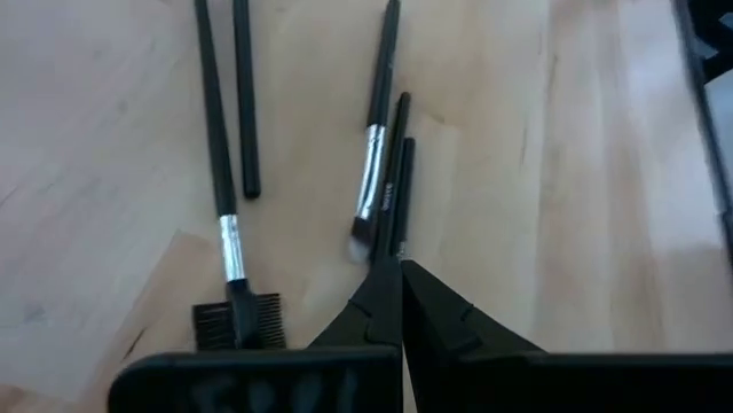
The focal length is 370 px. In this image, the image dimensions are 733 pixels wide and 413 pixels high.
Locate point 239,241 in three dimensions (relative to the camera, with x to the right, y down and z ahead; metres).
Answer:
(-0.041, 0.010, 0.116)

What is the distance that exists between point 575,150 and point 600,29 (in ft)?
0.45

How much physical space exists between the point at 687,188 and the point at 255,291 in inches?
10.50

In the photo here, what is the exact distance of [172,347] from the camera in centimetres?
9.9

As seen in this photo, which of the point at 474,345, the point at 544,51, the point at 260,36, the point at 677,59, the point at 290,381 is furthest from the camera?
the point at 677,59

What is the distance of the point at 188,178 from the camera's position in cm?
11.8

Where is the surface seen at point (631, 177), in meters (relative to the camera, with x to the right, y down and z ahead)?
(0.152, -0.019, 0.213)

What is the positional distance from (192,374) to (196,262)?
3.21 inches

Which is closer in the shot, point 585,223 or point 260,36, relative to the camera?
point 260,36

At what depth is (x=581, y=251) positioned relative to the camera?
17.3cm

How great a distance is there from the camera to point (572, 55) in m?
0.24

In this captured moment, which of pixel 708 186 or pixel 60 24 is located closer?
pixel 60 24

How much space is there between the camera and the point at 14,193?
9.9 centimetres

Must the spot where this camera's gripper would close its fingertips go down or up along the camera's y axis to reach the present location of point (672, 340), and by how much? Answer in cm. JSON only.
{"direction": "down", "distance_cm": 4.3}

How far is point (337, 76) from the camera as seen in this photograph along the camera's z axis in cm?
15.8

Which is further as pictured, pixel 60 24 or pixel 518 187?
pixel 518 187

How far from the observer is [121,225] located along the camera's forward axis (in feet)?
0.35

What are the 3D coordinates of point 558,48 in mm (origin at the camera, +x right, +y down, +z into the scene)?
(122, -104, 237)

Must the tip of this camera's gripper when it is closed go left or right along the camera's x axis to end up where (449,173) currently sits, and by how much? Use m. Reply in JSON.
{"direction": "right", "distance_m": 0.024}

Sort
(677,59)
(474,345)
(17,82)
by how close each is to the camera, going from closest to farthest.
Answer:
(474,345)
(17,82)
(677,59)

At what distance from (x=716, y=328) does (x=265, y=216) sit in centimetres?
23.1

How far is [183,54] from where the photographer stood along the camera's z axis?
0.13 meters

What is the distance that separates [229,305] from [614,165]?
21.5 cm

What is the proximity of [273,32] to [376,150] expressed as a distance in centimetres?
6.6

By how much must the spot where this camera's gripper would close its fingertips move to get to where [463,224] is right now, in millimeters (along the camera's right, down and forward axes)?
(28, -13, 44)

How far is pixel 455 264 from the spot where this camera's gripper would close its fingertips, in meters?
0.04

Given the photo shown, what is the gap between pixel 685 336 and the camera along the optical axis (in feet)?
0.58
